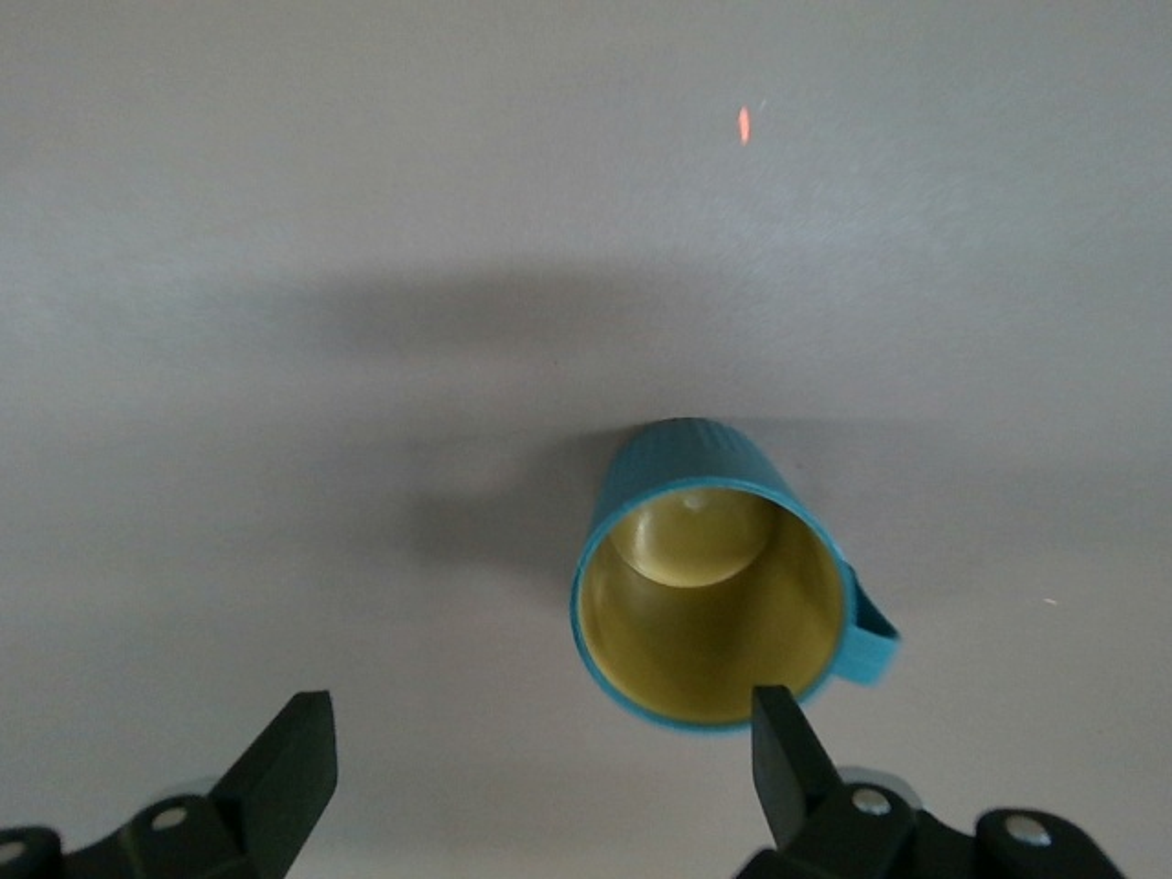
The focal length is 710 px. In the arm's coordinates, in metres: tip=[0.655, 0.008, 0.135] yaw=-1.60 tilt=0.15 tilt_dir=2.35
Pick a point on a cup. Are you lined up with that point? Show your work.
Cup: pixel (709, 572)
Spot straight below the gripper: (573, 592)
Gap right in the image ≈ 0.049 m
Gap up in the image ≈ -0.026 m (measured parallel to the ground, though from here the point appears above the landing spot)
Image right, in the arm's axes = (cos(yaw), sin(yaw)) = (cos(-1.60), sin(-1.60)) = (-0.029, -1.000)
Image up, in the arm's axes = (-sin(yaw), cos(yaw)) = (1.000, -0.029)
Move = gap right × image right + gap up × image up = 0.049 × (-0.029, -1.000) + (-0.026) × (1.000, -0.029) = (-0.027, -0.048) m
Goal = tip + move = (0.655, 0.008) + (-0.027, -0.048) = (0.628, -0.040) m
Distance to move = √((-0.027)² + (-0.048)²) = 0.055 m
Lined up (within 0.02 m)? 0.055 ≥ 0.02, so no
